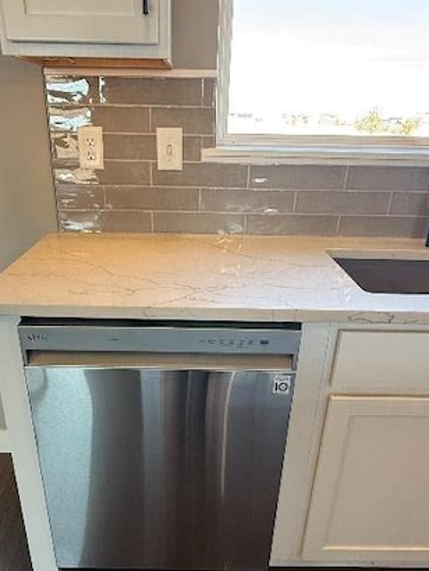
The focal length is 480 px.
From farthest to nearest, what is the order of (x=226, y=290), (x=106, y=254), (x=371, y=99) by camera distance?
1. (x=371, y=99)
2. (x=106, y=254)
3. (x=226, y=290)

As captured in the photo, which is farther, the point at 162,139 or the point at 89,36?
the point at 162,139

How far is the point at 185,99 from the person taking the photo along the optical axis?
1.59 m

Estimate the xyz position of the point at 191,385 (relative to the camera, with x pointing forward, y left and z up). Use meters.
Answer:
(1.12, 0.06, -0.25)

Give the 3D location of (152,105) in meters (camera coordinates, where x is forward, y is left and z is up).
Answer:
(1.59, 0.20, 0.55)

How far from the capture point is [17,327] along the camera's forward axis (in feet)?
3.58

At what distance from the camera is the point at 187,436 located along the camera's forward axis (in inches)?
46.2

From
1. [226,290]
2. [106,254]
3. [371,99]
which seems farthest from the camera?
[371,99]

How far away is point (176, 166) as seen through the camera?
1.64 m

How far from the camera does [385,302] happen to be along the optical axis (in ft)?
3.80

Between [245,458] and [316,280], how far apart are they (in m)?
0.51

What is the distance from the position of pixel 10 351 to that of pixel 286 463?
2.53 feet

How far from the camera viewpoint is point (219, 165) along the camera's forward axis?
165cm

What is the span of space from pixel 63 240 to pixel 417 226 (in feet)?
3.95

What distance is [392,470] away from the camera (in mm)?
1267

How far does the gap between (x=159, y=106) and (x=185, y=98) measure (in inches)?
3.4

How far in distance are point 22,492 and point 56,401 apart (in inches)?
13.3

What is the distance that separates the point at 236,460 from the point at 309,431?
0.21m

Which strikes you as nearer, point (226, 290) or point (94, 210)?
point (226, 290)

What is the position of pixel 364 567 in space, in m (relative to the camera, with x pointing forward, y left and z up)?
(1.46, -0.48, -0.92)

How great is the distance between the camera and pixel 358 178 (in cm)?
168

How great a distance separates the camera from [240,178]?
1.66 metres

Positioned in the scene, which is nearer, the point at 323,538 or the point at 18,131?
the point at 323,538
